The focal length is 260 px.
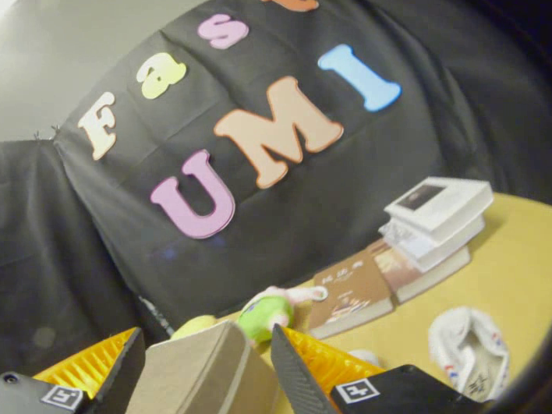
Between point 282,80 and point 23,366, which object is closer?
point 23,366

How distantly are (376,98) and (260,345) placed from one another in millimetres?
864

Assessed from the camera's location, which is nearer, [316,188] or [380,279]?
[380,279]

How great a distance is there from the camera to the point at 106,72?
900mm

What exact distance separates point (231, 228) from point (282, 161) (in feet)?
1.07

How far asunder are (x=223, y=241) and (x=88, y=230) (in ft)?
2.04

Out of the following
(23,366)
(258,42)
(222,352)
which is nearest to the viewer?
(222,352)

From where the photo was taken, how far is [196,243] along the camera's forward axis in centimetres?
93.0

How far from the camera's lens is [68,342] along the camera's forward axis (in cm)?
51.7

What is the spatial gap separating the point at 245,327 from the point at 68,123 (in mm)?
1397

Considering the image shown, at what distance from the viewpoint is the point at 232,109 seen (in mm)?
832

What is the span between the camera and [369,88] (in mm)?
726

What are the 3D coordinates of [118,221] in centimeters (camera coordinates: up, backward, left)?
(-6.3, -95.4, 67.6)

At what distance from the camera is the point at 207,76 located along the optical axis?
0.82 meters

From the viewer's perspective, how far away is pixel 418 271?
0.39 meters

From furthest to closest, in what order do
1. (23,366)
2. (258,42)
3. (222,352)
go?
(258,42), (23,366), (222,352)

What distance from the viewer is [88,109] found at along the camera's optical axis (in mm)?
934

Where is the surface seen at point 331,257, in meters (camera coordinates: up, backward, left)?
(-0.190, -0.847, -0.196)

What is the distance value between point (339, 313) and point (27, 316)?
2.928 feet

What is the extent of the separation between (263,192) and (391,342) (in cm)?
66.1

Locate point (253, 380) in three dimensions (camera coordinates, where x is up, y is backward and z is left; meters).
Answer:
(-0.261, -0.266, 0.013)

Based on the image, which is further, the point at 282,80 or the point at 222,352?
the point at 282,80

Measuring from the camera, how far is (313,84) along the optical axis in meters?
0.77
